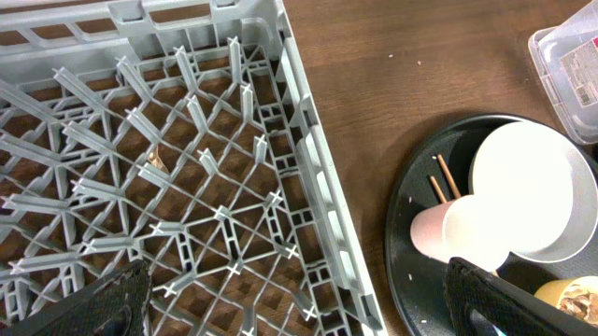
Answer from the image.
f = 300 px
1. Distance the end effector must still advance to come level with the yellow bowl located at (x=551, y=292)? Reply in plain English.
The along-axis distance from the fingertips to the yellow bowl works out to 7.4 inches.
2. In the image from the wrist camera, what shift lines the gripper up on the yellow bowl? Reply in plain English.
You point straight at the yellow bowl after moving 11.9 inches right and 8.6 inches down.
